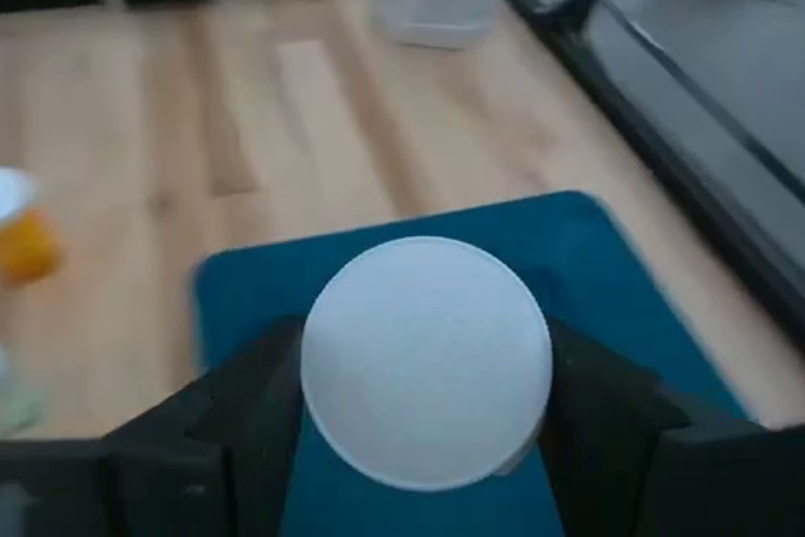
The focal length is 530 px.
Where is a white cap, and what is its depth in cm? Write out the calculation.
Location: (427, 358)
Opposite edges: (426, 238), (426, 490)
Apparent size = 490 - 238 = 252 px
Real size ≈ 4.4 cm
Distance = focal length · real size / apparent size = 530 · 4.4 / 252 = 9.3 cm
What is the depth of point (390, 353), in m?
0.094
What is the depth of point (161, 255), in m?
0.368
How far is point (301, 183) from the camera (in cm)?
41.8
